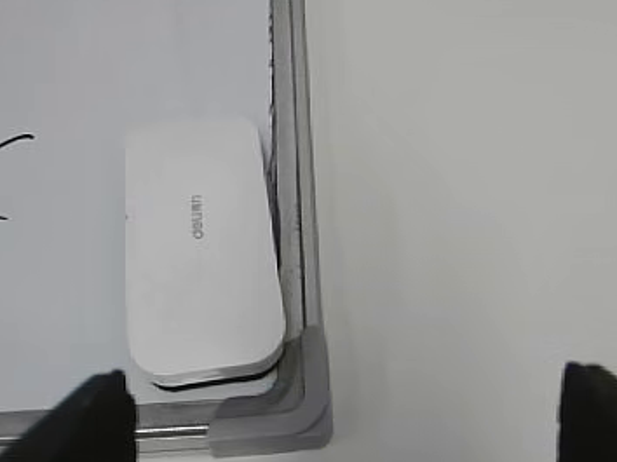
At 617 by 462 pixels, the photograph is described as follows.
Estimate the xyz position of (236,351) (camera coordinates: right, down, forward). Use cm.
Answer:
(-2.8, 4.6, 32.9)

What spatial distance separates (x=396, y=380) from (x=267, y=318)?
2.39 inches

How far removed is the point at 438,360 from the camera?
0.356 metres

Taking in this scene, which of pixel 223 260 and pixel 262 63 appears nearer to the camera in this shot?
pixel 223 260

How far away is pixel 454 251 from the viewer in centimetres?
38.9

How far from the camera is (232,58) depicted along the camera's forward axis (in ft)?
1.526

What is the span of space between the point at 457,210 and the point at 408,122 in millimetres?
61

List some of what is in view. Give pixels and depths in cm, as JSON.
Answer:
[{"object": "eraser", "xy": [201, 253], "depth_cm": 35.8}, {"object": "white table", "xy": [541, 175], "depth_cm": 41.6}]

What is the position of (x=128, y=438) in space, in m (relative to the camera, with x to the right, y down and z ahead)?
(-0.024, 0.028, 0.116)

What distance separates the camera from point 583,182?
41.3 centimetres

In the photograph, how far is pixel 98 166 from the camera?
41.9 cm

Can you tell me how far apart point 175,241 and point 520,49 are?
230 millimetres

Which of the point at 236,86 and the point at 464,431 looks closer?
the point at 464,431

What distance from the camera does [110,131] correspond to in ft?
1.421

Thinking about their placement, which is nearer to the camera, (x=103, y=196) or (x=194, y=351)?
(x=194, y=351)

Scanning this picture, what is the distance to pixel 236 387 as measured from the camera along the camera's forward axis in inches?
13.16

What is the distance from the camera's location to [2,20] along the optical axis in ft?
1.591
